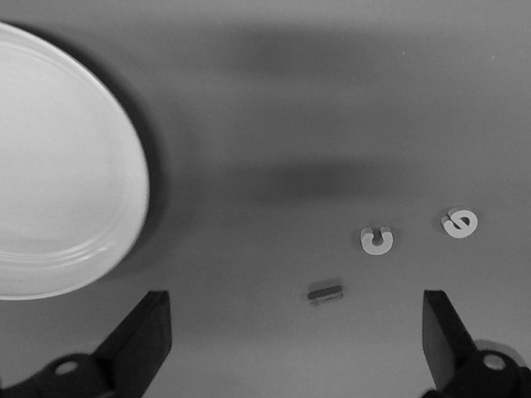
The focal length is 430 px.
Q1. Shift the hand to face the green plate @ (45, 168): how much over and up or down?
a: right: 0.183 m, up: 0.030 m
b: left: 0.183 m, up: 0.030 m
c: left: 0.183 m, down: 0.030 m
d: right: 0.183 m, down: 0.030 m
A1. b

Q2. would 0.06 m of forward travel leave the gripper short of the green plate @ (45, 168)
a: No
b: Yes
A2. b

